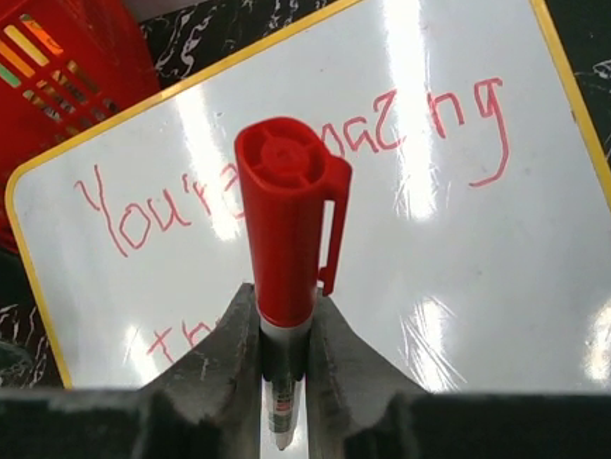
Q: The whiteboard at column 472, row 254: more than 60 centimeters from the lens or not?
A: no
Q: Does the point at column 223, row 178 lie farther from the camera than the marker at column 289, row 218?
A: yes
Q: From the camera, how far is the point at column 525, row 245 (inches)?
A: 10.9 inches or so.
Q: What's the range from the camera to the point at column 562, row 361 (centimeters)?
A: Maybe 27.5 centimeters.
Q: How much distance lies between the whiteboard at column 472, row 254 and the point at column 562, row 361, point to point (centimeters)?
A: I get 6.8 centimeters.
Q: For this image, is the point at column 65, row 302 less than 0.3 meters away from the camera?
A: no
